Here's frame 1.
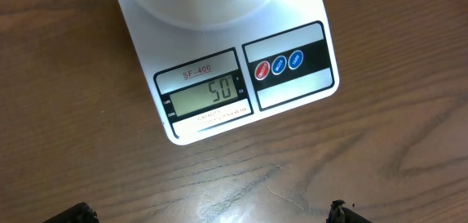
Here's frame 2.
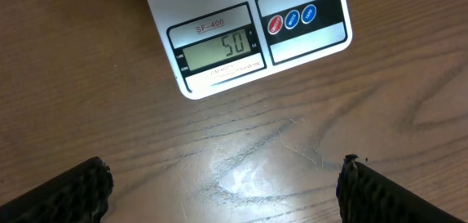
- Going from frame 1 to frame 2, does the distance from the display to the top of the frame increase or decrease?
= decrease
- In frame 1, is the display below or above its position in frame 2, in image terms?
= below
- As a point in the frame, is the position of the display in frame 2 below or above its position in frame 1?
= above
